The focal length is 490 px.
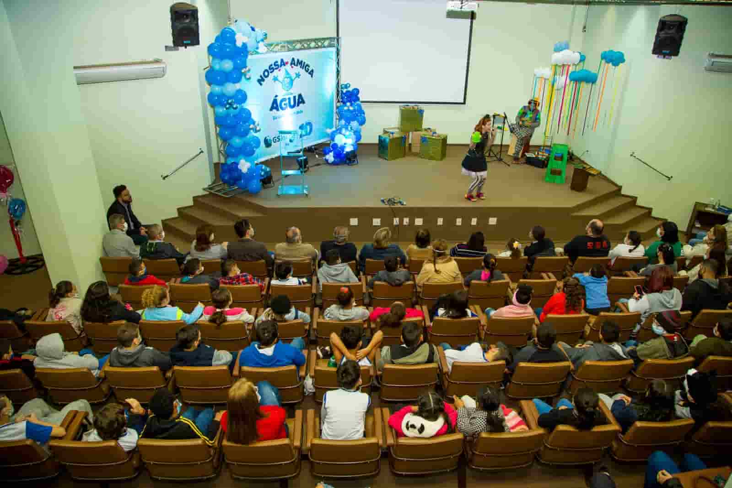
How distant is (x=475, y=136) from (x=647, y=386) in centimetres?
499

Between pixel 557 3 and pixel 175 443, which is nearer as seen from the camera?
pixel 175 443

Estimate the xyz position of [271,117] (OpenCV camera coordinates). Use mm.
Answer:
(-1698, -2265, 8812)

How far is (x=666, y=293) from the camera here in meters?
4.89

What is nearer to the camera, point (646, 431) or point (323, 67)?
point (646, 431)

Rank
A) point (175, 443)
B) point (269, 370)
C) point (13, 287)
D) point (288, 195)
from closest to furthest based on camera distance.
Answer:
point (175, 443) < point (269, 370) < point (13, 287) < point (288, 195)

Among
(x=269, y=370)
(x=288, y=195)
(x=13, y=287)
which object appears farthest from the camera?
(x=288, y=195)

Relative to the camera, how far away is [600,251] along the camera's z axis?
6125 millimetres

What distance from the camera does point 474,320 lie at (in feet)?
14.9

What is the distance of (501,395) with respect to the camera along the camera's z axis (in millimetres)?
4289

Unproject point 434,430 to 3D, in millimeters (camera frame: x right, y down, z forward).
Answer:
(462, 1255, 3311)

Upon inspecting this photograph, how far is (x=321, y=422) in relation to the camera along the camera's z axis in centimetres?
373

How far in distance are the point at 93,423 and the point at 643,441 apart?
3.96 meters

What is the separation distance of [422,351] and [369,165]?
21.2ft

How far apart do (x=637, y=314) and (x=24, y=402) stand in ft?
18.2

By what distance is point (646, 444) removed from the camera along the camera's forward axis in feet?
11.7

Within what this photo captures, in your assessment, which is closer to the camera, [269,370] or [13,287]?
[269,370]

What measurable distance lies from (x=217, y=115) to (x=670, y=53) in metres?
6.85

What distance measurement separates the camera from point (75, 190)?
588 centimetres

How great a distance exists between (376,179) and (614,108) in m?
4.62

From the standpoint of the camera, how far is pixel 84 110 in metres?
7.05

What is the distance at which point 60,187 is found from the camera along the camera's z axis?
18.6ft

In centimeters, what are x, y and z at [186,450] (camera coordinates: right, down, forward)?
(-118, 135, 322)
